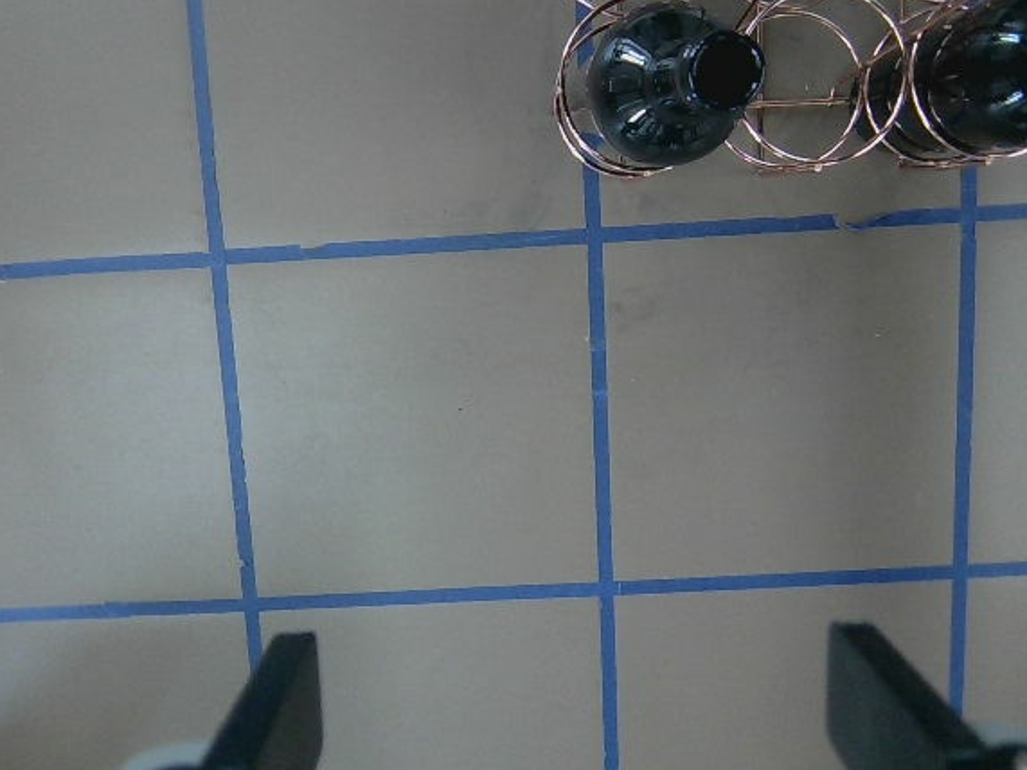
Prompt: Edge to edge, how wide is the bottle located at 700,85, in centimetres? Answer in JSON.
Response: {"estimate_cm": 7.2}

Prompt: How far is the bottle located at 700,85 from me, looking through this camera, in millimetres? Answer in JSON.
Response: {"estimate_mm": 278}

